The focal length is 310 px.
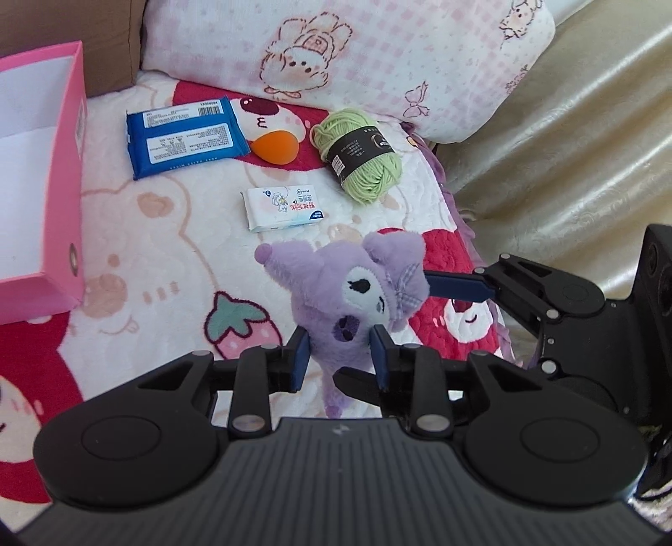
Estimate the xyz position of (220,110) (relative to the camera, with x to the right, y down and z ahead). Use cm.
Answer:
(-13.1, -16.5, 30.3)

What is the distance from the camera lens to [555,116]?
54.3 centimetres

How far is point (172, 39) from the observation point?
24.4cm

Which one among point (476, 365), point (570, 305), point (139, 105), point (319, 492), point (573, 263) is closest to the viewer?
point (319, 492)

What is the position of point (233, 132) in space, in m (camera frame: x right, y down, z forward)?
(-0.115, -0.137, 0.309)

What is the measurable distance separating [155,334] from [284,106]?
32.3 cm

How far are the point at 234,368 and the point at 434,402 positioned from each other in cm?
6.2

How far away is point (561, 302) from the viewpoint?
145 mm

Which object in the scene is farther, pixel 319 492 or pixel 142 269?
pixel 142 269

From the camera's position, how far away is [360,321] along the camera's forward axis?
0.15 meters

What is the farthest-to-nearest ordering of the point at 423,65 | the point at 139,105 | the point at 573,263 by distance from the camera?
1. the point at 573,263
2. the point at 423,65
3. the point at 139,105

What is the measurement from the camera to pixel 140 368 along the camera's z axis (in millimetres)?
208

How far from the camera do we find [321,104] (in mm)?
411

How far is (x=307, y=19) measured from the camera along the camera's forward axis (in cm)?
28.3

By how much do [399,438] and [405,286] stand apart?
12.8cm

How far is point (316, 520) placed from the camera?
3.5 cm

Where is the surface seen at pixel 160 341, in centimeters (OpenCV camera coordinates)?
(-14.9, 6.9, 22.6)

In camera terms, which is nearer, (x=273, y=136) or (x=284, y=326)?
(x=284, y=326)

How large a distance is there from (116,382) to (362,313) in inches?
8.24

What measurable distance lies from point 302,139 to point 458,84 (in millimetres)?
290

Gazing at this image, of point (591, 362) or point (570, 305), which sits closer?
point (591, 362)

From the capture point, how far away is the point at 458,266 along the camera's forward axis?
438 millimetres

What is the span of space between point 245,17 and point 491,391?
376 millimetres
